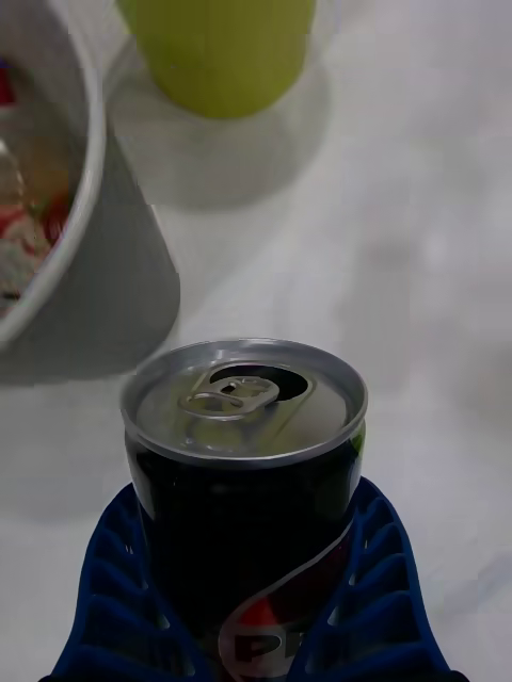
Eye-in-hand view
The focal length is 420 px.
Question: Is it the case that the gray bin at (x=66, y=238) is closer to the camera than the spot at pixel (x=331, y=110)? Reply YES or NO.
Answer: YES.

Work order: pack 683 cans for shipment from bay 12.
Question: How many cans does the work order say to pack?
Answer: 683 cans

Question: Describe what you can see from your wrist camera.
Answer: A dark drink can with a silver top and an opened tab sits between two blue ribbed gripper fingers. Behind it on a whitish surface are a pale gray container with assorted items inside, at the left, and part of a yellow-green object at the top.

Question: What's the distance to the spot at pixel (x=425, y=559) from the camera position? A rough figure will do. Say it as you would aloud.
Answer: Thirty-three centimetres.

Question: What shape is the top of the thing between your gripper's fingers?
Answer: Its top is round.

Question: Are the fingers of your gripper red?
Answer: No, the fingers are blue.

